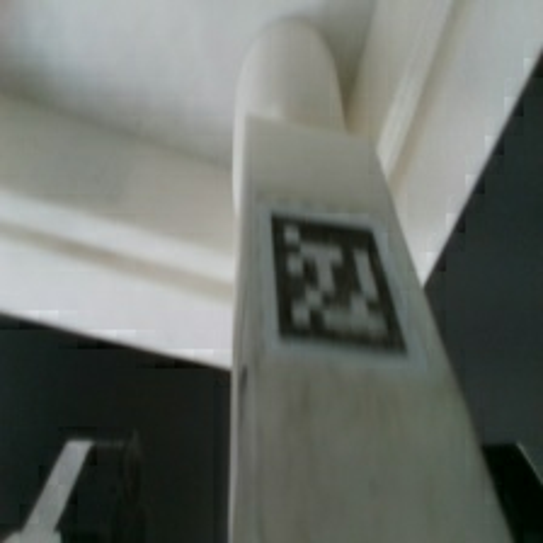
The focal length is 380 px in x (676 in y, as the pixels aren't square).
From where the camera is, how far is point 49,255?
4.56 inches

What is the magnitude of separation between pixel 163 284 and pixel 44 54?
50 mm

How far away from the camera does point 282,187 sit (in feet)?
0.25

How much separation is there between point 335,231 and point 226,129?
62 millimetres

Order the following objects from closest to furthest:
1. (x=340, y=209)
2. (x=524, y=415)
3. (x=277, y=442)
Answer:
(x=277, y=442)
(x=340, y=209)
(x=524, y=415)

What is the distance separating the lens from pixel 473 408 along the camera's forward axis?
200 mm

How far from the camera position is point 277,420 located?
50 mm

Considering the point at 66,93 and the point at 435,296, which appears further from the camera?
the point at 435,296

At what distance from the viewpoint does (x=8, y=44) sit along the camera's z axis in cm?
11.0

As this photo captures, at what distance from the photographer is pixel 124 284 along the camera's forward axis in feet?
0.40

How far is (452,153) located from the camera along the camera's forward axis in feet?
0.33

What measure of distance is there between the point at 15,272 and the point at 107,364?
60mm

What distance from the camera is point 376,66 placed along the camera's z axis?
10.7 cm

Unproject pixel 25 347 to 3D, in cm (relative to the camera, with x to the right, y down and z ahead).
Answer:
(-10.7, 1.9, 16.4)

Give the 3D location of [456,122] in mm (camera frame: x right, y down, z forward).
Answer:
(45, -20, 96)

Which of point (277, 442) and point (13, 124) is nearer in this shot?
point (277, 442)

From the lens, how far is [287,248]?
0.07m

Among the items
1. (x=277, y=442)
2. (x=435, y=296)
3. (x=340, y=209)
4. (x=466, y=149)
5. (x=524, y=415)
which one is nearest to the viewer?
(x=277, y=442)

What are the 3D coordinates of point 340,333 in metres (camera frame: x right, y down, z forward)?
(0.010, 0.006, 0.059)

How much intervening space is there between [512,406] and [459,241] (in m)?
0.09

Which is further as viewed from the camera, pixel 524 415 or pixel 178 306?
pixel 524 415

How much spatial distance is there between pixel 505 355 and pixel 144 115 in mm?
170

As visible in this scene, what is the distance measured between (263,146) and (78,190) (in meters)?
0.06
